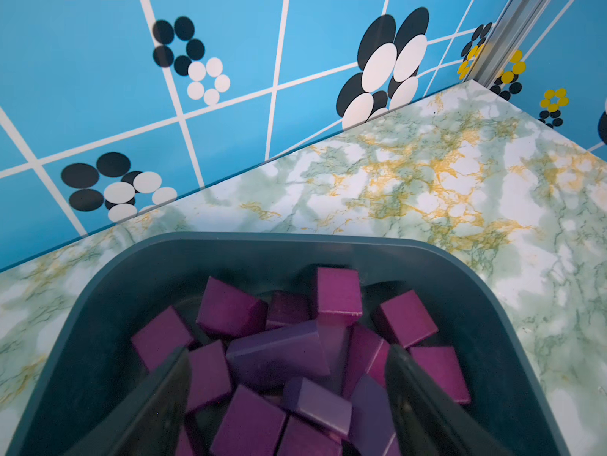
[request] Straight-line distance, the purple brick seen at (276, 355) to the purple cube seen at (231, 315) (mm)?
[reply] 38 millimetres
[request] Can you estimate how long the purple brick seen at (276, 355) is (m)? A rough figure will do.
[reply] 0.06 metres
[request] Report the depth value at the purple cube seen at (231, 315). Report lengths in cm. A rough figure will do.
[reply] 17 centimetres
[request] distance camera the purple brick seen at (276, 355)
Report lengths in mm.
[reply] 156 millimetres
